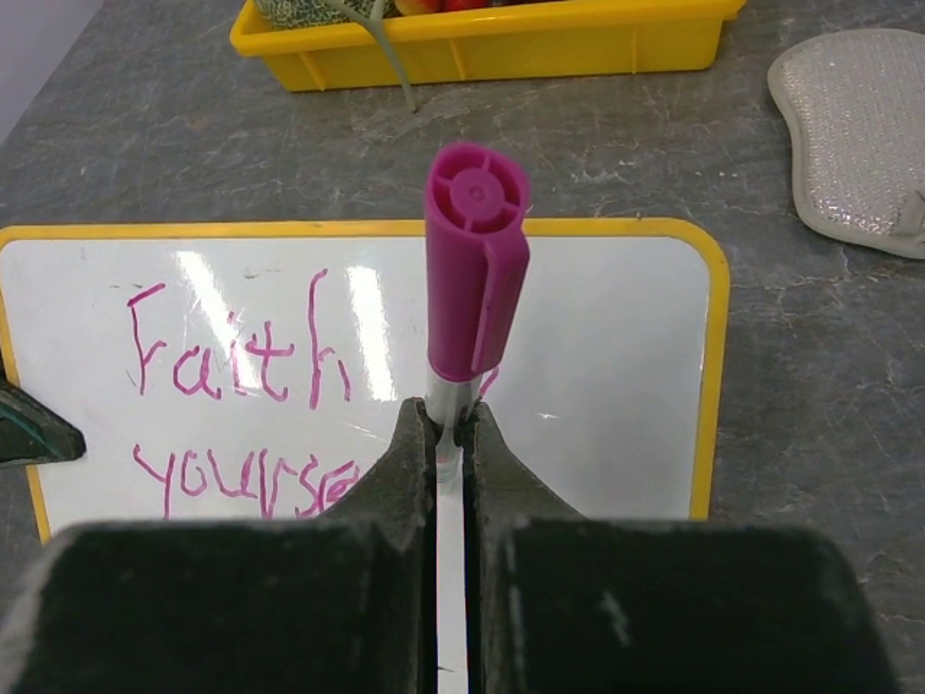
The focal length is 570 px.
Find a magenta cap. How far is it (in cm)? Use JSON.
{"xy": [477, 195], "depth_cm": 6.5}
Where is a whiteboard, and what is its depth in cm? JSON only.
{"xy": [233, 365], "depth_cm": 22.6}
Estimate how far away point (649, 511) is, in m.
0.191
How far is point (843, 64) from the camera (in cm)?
32.9
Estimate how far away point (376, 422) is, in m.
0.217
